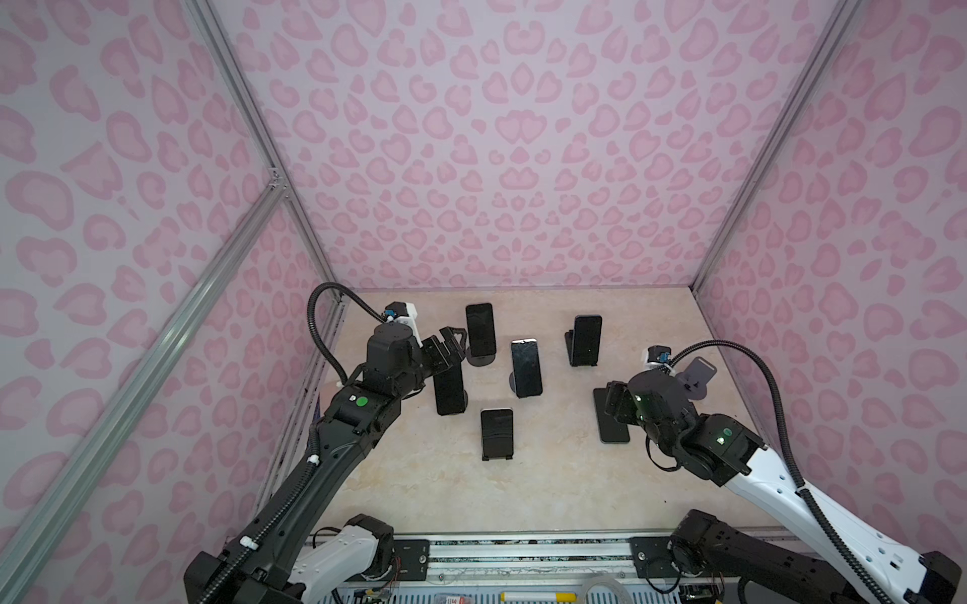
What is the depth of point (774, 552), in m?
0.556
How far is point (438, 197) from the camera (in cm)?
101.5
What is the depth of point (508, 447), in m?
0.846
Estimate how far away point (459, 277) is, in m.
1.225
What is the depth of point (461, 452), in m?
0.890
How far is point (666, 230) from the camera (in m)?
1.107
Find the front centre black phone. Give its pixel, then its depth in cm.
(495, 442), 83.9 cm
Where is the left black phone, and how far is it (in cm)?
(449, 387), 90.9 cm
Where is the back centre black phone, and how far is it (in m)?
(479, 315), 0.970 m
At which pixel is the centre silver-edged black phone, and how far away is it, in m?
(527, 373), 0.958 m
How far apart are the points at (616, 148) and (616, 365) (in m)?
0.565
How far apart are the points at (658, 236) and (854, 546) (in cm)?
87.4
